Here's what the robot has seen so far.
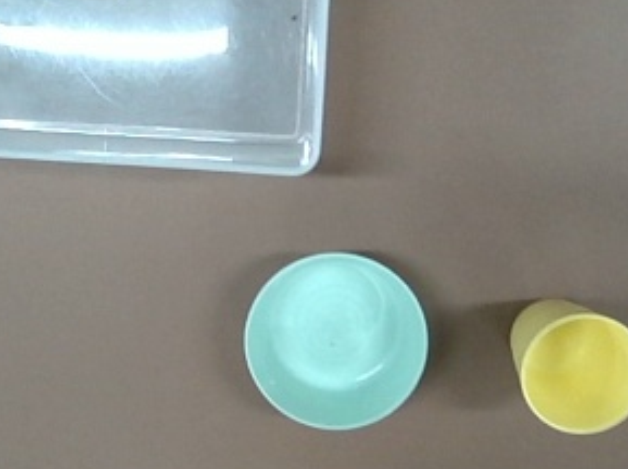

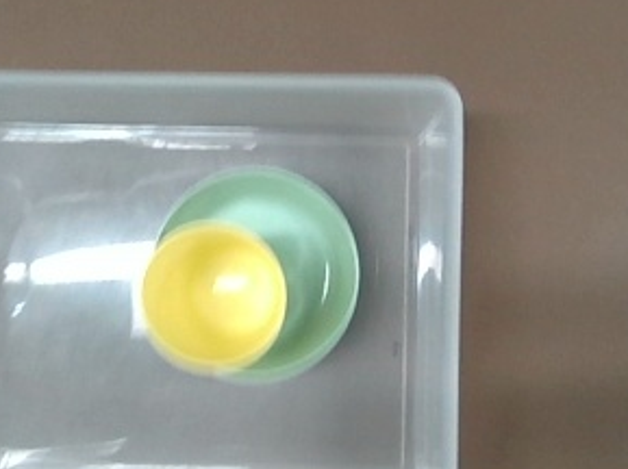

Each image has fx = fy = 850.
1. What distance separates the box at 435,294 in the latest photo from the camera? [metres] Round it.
0.46 m, roughly.
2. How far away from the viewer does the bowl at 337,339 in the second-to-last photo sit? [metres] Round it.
The bowl at 337,339 in the second-to-last photo sits about 0.59 m away.
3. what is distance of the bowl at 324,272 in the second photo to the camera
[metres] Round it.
It's roughly 0.49 m from the lens.
